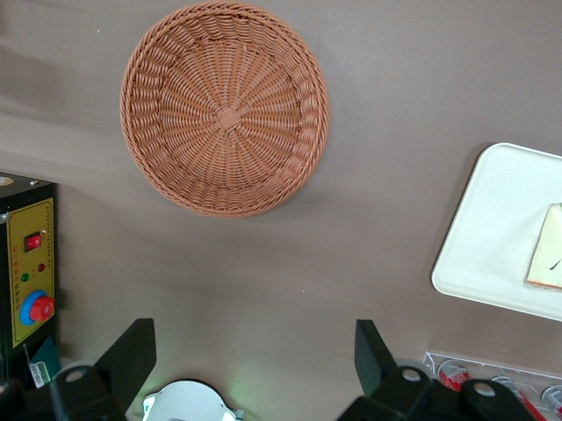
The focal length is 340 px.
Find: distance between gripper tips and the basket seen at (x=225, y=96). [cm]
42.0

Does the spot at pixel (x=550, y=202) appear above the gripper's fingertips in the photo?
yes

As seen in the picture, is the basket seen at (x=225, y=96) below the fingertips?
no

